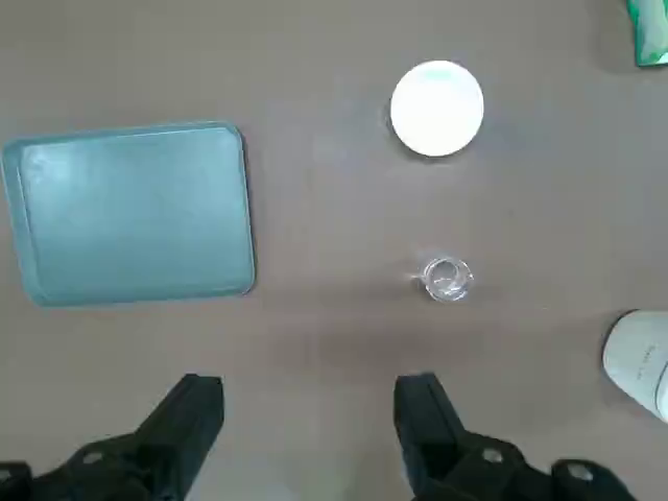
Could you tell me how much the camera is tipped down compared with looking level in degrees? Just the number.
83

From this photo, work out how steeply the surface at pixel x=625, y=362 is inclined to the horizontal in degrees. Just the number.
84

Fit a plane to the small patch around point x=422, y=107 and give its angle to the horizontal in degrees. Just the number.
3

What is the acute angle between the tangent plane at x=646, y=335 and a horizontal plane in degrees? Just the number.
84

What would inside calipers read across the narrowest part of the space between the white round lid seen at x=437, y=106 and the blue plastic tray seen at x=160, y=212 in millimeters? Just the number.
209

